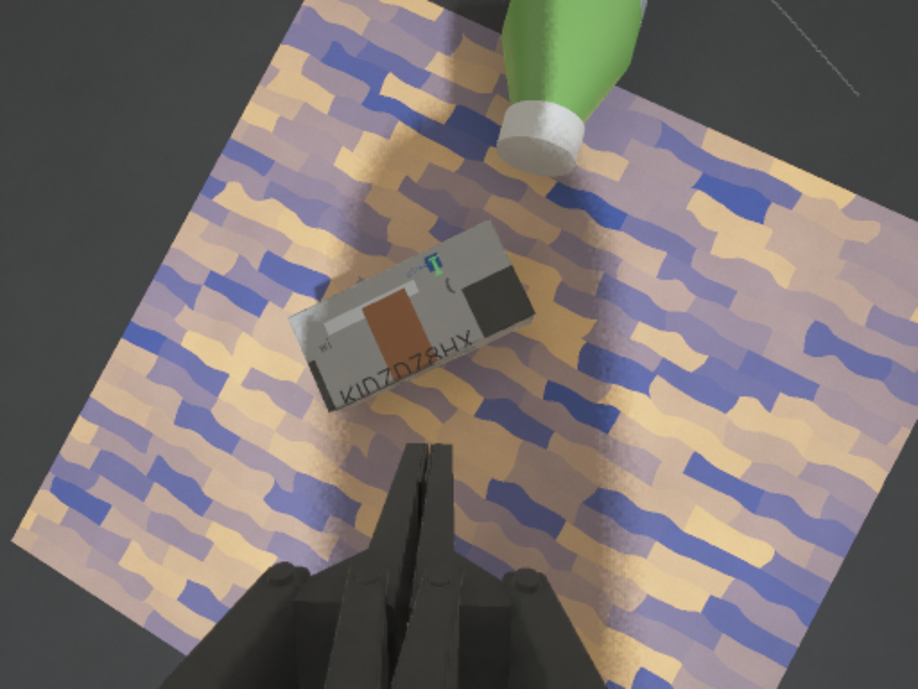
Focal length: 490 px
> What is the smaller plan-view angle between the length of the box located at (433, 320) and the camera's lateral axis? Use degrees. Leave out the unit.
25
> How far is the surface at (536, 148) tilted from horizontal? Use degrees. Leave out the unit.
89
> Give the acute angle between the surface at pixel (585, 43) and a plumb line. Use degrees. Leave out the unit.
60
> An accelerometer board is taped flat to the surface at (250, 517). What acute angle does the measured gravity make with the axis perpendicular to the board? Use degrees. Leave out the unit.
0
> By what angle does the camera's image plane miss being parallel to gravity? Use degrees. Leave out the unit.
84
